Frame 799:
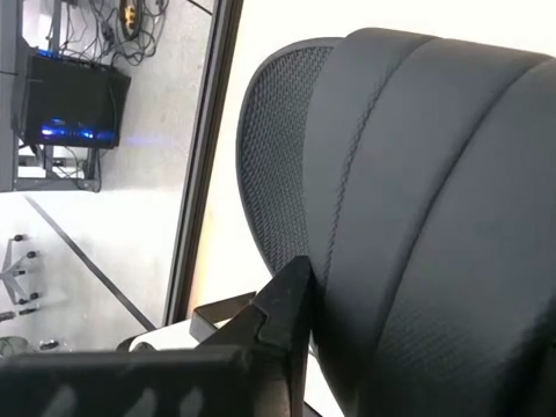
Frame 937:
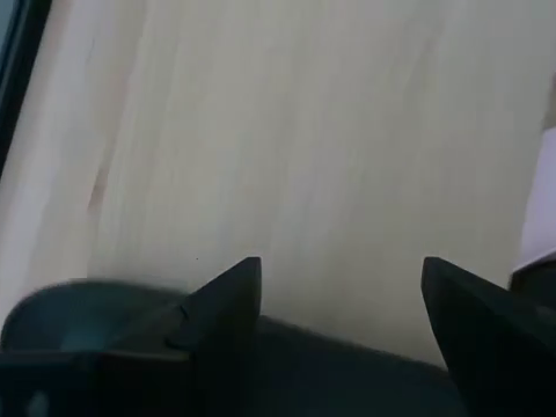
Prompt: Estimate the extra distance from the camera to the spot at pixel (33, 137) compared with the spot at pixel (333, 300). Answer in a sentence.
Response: The front-to-back separation from the spot at pixel (333, 300) back to the spot at pixel (33, 137) is 9.6 inches.

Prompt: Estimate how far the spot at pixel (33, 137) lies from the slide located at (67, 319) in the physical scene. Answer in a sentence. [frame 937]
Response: The real-world distance between the slide located at (67, 319) and the spot at pixel (33, 137) is approximately 12.8 inches.

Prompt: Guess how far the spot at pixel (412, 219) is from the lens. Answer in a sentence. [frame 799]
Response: The spot at pixel (412, 219) is at a depth of 2.7 inches.

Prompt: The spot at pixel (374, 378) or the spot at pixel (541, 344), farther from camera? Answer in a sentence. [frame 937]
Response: When the spot at pixel (374, 378) and the spot at pixel (541, 344) are compared by camera distance, the farther is the spot at pixel (374, 378).

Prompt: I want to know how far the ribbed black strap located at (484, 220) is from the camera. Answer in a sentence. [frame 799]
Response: Along the camera's viewing axis, the ribbed black strap located at (484, 220) is 2.4 inches out.

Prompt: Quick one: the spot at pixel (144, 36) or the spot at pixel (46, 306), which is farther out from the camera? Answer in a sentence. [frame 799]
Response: Of the spot at pixel (46, 306) and the spot at pixel (144, 36), the one farther from the camera is the spot at pixel (46, 306).

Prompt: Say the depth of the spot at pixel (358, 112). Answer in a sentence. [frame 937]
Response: The camera sees the spot at pixel (358, 112) at a depth of 6.7 inches.

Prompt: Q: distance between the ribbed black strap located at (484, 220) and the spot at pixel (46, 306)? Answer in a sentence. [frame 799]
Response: The 3D distance between the ribbed black strap located at (484, 220) and the spot at pixel (46, 306) comes to 156.5 inches.

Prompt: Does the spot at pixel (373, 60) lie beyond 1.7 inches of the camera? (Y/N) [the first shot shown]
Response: Y.

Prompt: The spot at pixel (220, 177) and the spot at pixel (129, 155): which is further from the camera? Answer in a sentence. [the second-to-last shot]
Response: For the spot at pixel (220, 177) versus the spot at pixel (129, 155), the deeper object is the spot at pixel (129, 155).

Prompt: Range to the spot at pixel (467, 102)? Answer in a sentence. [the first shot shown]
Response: The estimated depth of the spot at pixel (467, 102) from the camera is 2.5 inches.

